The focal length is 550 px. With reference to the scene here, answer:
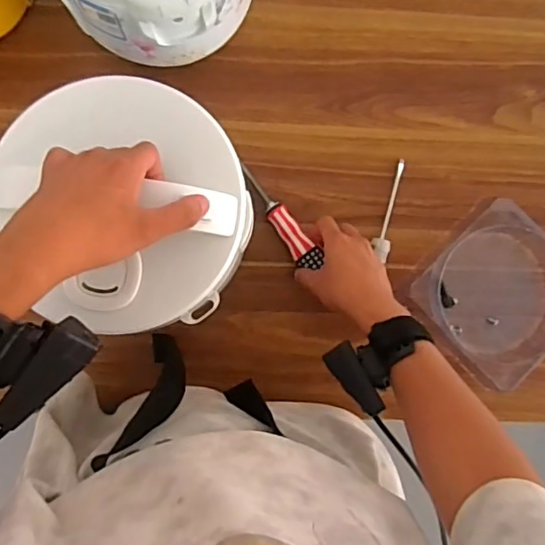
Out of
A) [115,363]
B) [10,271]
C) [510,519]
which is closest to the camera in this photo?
[10,271]

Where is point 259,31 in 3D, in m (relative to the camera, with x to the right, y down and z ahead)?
(-0.015, -0.287, 0.643)

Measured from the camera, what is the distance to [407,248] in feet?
2.094

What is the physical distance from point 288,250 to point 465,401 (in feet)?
0.874

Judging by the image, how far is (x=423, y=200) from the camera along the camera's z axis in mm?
651

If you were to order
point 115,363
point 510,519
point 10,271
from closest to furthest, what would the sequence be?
point 10,271
point 510,519
point 115,363

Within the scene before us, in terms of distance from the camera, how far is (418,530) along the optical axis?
16.15 inches

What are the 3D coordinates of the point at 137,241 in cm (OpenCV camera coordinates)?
(-8.9, -2.1, 36.8)

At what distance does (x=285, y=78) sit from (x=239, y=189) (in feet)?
0.878

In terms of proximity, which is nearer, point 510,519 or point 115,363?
point 510,519

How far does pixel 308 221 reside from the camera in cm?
64.7

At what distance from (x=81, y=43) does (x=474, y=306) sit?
559 mm

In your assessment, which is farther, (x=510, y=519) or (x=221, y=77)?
(x=221, y=77)

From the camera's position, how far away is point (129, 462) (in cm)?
38.4

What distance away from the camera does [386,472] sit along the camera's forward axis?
1.710 feet

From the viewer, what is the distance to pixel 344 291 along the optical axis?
20.52 inches

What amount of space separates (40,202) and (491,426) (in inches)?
14.11

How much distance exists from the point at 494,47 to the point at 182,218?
1.636 ft

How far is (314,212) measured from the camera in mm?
646

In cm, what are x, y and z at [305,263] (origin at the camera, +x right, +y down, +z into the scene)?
(3.7, -1.0, 61.3)

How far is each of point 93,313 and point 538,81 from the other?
58.8cm

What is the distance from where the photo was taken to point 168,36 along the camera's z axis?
51.2cm

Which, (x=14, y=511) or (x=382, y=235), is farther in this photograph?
(x=382, y=235)
